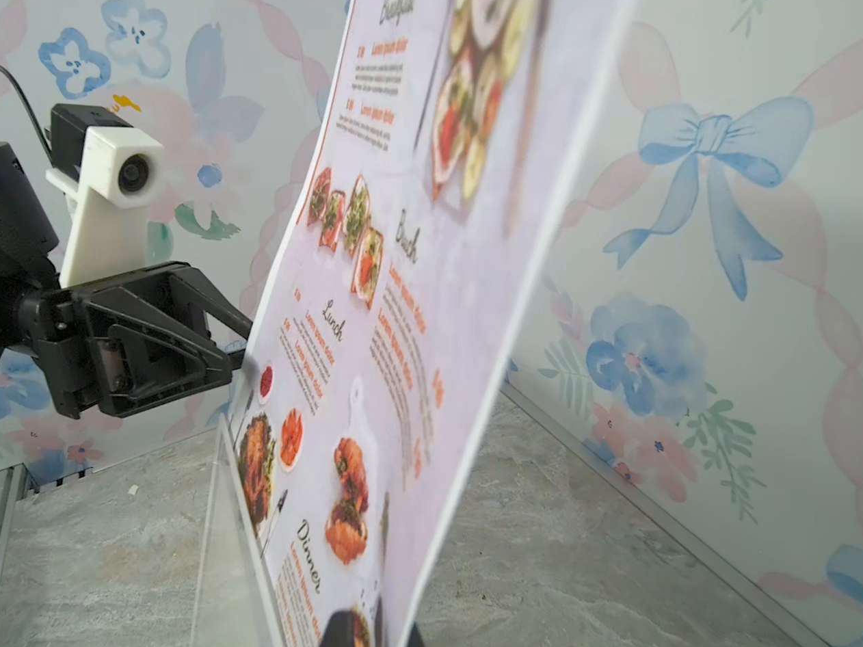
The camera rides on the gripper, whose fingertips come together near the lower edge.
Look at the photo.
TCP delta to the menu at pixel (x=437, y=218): 10 mm right; 72 mm up; 39 mm forward
